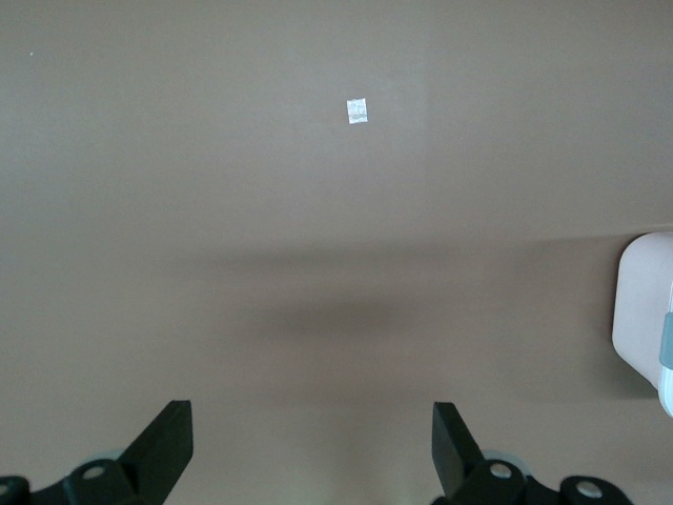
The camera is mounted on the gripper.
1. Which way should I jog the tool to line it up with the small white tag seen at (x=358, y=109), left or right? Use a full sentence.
To line up with the small white tag seen at (x=358, y=109), the gripper must shift right.
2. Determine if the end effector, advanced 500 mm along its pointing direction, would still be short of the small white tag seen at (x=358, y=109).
No
